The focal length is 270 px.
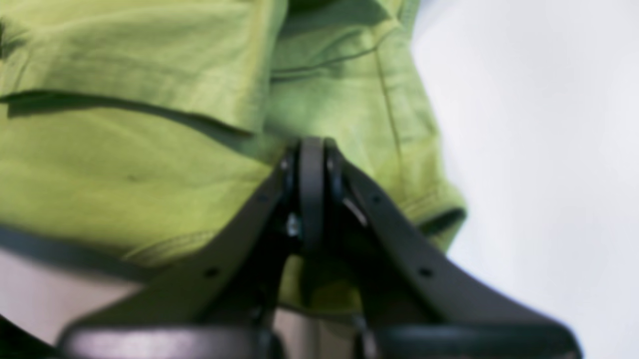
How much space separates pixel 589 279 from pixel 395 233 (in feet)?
0.347

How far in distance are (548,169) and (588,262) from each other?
4.1 centimetres

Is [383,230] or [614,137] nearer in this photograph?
[383,230]

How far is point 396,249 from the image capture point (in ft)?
0.211

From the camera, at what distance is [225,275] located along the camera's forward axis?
0.056 m

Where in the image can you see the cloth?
(125, 164)

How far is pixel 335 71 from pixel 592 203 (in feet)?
0.425

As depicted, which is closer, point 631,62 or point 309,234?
point 309,234

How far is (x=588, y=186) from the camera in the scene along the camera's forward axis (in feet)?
0.393

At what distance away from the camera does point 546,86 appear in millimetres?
130

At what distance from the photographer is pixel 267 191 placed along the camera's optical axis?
0.088 meters

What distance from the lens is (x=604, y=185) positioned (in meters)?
0.120

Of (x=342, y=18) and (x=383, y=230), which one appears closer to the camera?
(x=383, y=230)

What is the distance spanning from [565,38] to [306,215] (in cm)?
15.8

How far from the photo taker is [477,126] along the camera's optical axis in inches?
4.98

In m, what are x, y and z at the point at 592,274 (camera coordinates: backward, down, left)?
(-0.112, 0.040, -0.114)

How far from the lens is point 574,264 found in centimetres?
11.3

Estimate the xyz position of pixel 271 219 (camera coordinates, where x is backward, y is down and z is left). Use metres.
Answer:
(-0.078, 0.011, 0.014)
